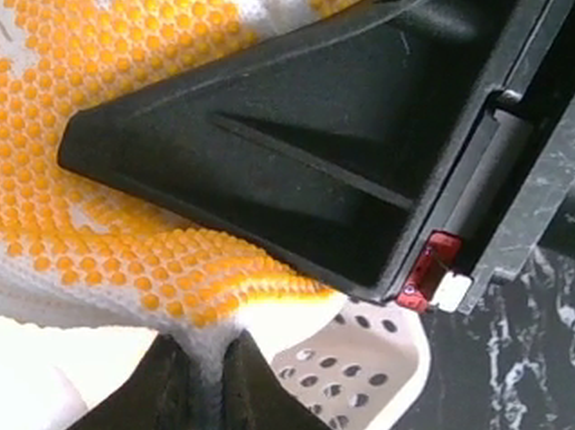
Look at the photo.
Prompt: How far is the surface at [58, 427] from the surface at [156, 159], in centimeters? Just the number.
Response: 18.4

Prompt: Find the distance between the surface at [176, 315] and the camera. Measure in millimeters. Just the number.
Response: 138

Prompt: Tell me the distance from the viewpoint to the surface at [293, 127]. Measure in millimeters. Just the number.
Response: 160

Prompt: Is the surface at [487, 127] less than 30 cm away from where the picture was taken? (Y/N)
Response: Y.

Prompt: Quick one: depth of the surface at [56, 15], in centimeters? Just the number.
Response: 16.2

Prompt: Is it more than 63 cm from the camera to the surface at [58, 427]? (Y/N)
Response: N.

